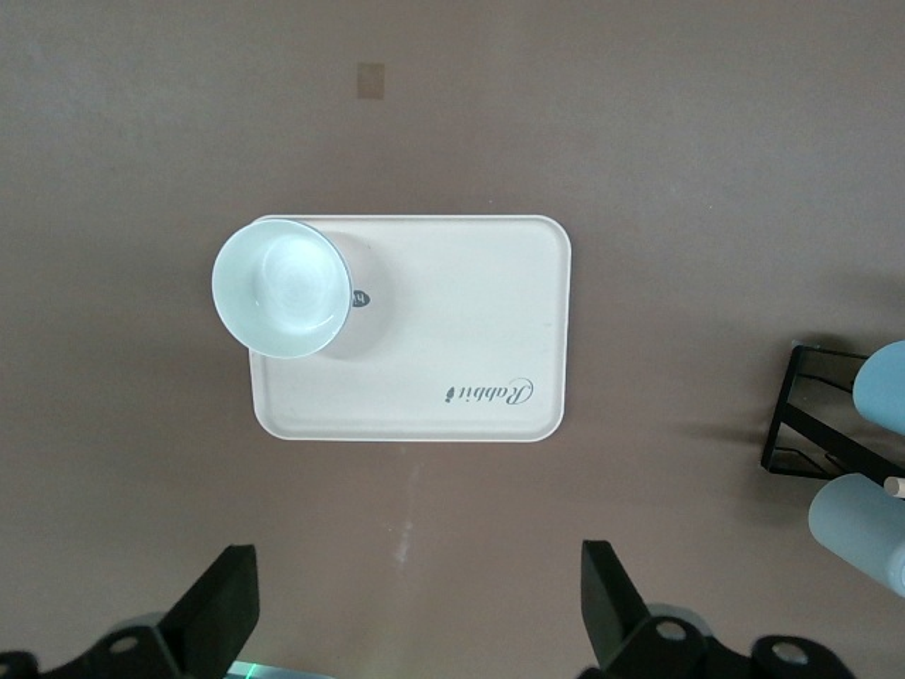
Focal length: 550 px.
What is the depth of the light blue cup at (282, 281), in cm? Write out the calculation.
Actual span ≈ 11.9 cm
Edges: (282, 218), (282, 357)
Apparent span = 357 - 218 = 139 px
Distance from the camera = focal length × actual span / apparent span = 550 × 11.9 / 139 = 47.1 cm
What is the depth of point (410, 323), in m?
0.524
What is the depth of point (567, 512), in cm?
57.0
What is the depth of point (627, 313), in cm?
52.0
